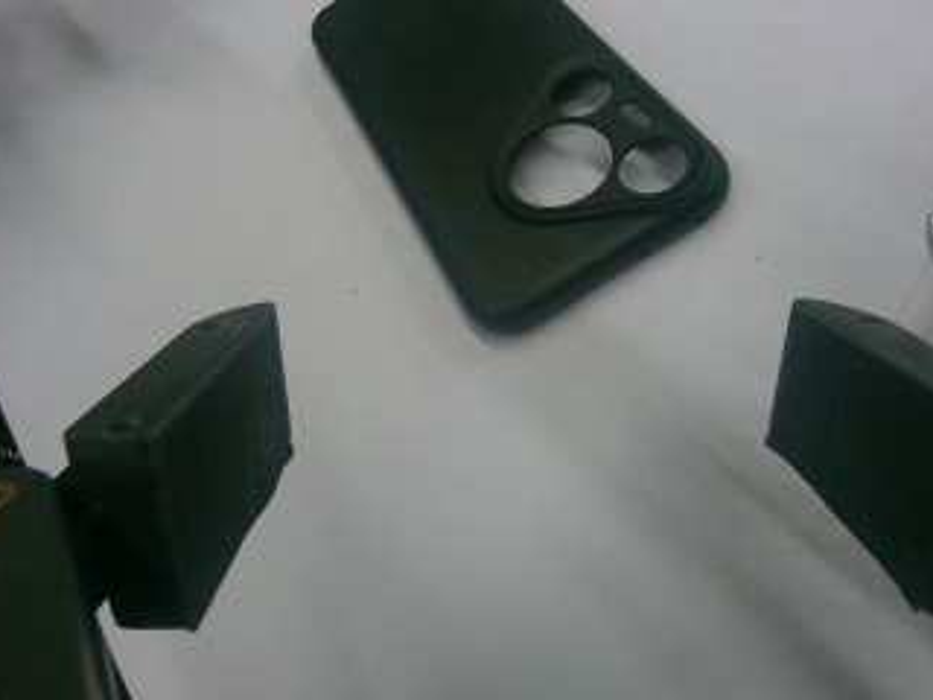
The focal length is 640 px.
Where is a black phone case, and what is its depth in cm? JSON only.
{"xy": [450, 65], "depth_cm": 20.3}
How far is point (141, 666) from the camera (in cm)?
16.2
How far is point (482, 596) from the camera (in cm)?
14.1
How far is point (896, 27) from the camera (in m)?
0.167
